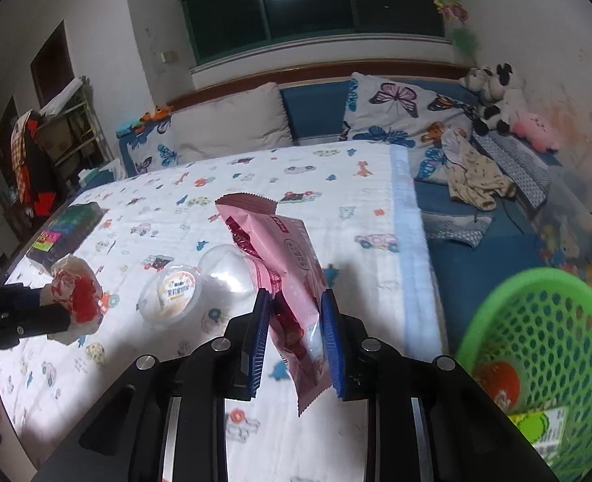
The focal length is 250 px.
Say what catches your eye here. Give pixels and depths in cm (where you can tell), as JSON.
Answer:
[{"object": "green mesh basket", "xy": [545, 361]}, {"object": "pink snack packet", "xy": [280, 272], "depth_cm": 11.9}, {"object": "printed lid", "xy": [172, 296]}, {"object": "dark box", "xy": [69, 231]}]

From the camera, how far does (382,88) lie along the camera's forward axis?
880 millimetres

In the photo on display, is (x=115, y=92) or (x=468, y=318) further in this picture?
(x=115, y=92)

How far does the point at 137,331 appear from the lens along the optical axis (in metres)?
0.215

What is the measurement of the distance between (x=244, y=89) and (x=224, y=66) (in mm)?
568

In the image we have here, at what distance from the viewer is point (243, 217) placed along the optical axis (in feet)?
0.410

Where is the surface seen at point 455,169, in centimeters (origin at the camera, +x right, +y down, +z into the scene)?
(59.2, -26.0, 76.9)

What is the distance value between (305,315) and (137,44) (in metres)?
1.883

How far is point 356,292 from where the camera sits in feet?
0.700

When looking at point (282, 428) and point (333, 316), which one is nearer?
point (333, 316)

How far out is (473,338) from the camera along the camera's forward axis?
136 millimetres

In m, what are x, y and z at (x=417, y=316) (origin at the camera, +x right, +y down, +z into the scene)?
(0.098, 0.062, 0.181)

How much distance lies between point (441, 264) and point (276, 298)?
0.584m

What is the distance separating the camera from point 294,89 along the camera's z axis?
1035 mm

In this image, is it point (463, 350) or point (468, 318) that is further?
point (468, 318)

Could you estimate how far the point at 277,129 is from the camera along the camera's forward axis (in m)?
1.063

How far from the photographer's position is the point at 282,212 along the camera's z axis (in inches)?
12.81

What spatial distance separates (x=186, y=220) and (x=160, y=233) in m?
0.047
